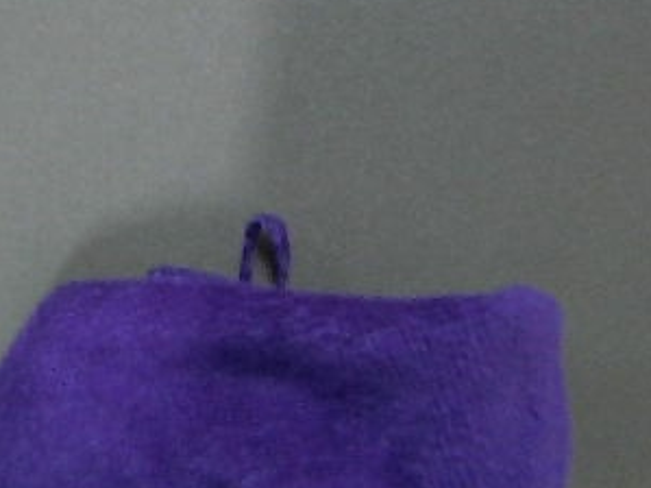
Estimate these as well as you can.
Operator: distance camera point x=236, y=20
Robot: 17.1 centimeters
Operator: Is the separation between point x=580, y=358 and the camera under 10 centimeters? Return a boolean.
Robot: false
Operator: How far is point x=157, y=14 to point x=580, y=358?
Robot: 9.3 centimeters
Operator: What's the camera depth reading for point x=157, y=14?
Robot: 17.0 centimeters
